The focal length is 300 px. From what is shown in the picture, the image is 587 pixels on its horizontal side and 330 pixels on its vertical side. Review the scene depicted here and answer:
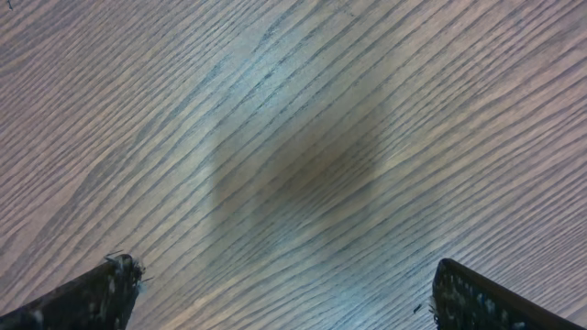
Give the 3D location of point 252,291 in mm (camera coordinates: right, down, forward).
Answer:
(-27, 91, 211)

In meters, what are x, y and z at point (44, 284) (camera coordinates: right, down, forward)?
(-0.180, 0.089, 0.215)

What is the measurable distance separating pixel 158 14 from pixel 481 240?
0.26 metres

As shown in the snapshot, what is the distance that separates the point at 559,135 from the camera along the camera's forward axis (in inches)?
7.48

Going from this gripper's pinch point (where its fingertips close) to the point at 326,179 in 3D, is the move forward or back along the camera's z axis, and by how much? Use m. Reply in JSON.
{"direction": "forward", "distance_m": 0.103}

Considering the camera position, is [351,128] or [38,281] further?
[38,281]

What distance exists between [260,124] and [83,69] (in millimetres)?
122

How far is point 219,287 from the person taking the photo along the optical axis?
0.21 meters

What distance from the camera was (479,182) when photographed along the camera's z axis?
0.20 m

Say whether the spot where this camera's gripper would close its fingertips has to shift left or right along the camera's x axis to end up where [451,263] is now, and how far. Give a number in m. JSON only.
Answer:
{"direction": "right", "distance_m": 0.048}

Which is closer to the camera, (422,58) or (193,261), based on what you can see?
(422,58)

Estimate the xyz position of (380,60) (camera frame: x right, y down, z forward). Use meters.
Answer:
(0.056, -0.065, 0.187)

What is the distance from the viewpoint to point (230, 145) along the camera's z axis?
19.7 centimetres

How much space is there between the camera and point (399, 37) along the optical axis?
18.4 cm

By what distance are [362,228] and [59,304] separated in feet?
0.56

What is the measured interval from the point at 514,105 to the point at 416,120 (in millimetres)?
62

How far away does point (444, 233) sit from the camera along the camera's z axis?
0.20 meters

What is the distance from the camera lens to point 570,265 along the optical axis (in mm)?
202

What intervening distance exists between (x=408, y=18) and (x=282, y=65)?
83 mm

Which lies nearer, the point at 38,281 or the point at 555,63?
the point at 555,63

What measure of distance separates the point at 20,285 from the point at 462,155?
32.5 centimetres

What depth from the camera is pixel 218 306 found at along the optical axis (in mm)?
214

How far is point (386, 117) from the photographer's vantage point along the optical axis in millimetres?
191

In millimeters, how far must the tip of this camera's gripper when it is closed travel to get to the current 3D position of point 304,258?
116

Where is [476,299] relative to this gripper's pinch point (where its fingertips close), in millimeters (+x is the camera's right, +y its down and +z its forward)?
(47, 0, -20)
